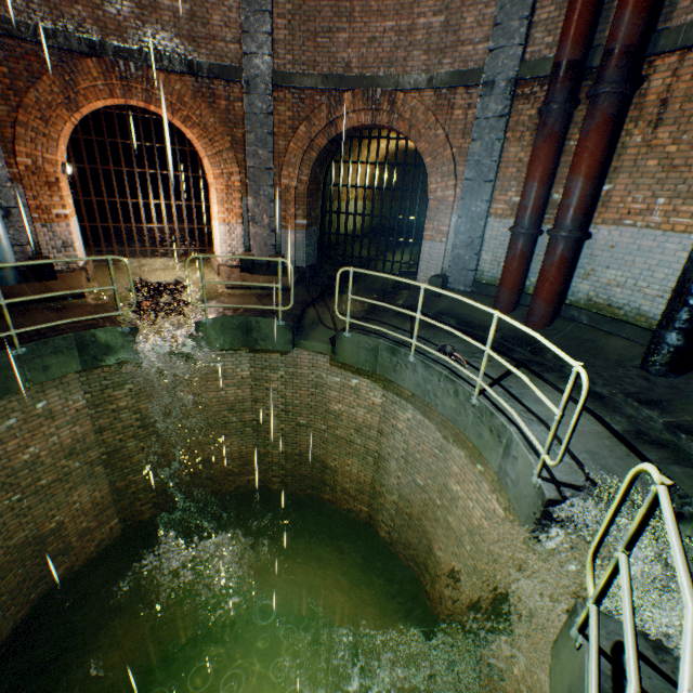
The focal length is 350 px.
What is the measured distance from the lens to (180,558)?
30.6 ft

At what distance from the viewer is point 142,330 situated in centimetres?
705

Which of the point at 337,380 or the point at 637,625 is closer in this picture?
the point at 637,625

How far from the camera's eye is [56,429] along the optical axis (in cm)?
622

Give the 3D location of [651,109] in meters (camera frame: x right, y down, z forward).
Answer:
(4.79, -3.72, 5.45)

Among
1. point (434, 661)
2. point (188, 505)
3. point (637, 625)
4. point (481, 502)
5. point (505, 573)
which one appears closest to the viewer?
point (637, 625)

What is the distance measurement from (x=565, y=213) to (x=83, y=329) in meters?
8.58

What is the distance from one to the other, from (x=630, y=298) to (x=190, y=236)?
55.4ft

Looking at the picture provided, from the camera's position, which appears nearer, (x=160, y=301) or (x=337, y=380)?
(x=337, y=380)

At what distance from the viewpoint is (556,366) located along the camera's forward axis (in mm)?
5828

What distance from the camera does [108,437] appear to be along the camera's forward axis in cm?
705

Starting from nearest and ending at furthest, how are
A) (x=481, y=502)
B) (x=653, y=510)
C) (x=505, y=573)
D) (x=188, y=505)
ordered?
1. (x=653, y=510)
2. (x=505, y=573)
3. (x=481, y=502)
4. (x=188, y=505)

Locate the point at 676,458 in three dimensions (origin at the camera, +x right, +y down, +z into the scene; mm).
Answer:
(3648, 1240, 3834)

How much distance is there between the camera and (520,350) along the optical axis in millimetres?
6402

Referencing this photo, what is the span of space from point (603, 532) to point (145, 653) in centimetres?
1268

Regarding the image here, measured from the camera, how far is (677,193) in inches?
208

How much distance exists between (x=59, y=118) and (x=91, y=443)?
6763 mm

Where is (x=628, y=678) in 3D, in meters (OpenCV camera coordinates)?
(1.16, 1.36, 1.42)

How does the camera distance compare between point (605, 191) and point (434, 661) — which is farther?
point (434, 661)

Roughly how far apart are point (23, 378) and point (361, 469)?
648 cm

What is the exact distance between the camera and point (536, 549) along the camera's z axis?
13.2 ft

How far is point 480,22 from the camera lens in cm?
692

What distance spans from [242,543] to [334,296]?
7600 millimetres
